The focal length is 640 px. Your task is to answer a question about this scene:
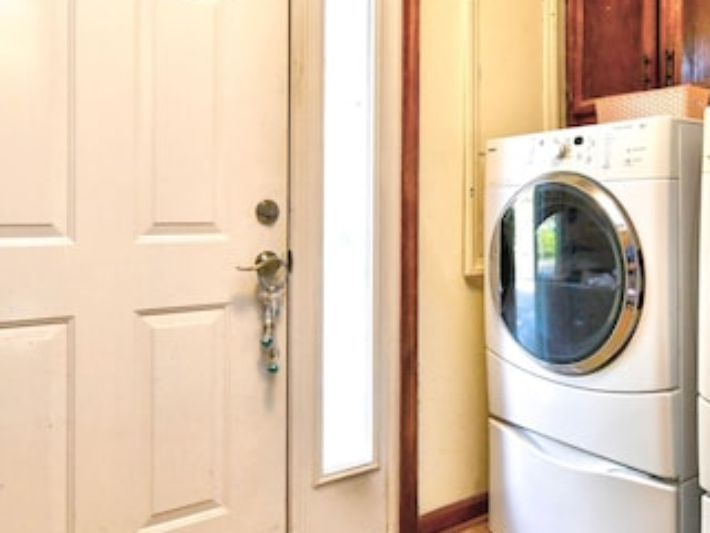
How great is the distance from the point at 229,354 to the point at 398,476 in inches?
26.4

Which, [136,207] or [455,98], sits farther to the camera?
[455,98]

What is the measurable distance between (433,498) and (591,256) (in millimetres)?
933

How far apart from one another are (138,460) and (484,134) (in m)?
1.37

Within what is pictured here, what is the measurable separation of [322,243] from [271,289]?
0.20 metres

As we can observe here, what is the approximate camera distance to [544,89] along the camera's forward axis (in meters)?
2.17

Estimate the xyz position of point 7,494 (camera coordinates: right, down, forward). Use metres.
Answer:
(-0.73, 0.47, 1.46)

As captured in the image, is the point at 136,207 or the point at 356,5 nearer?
the point at 136,207

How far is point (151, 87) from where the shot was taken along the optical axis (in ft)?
4.98

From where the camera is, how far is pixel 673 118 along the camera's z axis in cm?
142

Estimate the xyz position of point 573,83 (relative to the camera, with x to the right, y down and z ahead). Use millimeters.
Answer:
(791, -661, 2191)

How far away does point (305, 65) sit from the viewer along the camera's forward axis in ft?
5.56

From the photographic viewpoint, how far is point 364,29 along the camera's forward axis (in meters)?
1.81

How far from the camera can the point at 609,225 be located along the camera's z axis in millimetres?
1534

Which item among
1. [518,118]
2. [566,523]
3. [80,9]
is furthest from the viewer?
[518,118]

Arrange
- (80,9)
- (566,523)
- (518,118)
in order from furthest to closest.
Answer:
(518,118)
(566,523)
(80,9)

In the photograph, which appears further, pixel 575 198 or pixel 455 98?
pixel 455 98

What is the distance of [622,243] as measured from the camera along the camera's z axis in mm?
1500

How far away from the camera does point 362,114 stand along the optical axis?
1.83 meters

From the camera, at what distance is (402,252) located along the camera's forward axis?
1895mm

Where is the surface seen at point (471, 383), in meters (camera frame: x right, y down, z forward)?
(0.39, 0.37, 2.10)

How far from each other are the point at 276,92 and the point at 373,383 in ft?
2.87

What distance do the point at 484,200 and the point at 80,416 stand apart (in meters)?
1.24
